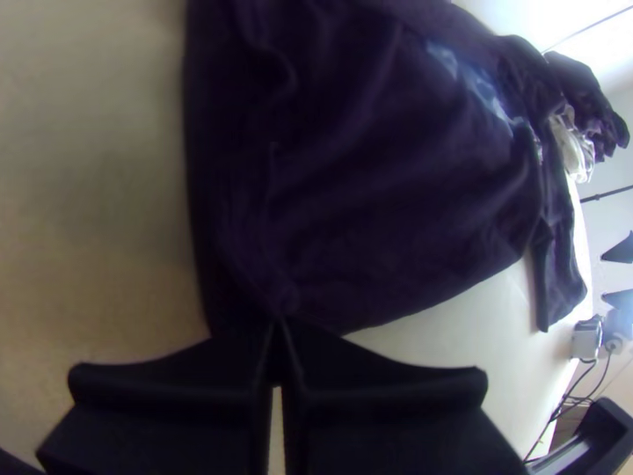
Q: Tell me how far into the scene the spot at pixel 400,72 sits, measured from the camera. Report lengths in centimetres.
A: About 19.8 centimetres from the camera.
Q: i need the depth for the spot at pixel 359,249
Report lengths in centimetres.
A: 15.8 centimetres.
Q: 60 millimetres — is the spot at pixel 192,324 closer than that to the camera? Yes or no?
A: no
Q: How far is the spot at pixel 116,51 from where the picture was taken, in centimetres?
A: 11.3 centimetres.
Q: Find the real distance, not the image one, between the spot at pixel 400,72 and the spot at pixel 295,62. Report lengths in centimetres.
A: The distance is about 8.9 centimetres.
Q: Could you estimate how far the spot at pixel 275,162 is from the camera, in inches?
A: The camera is 5.5 inches from the spot at pixel 275,162.
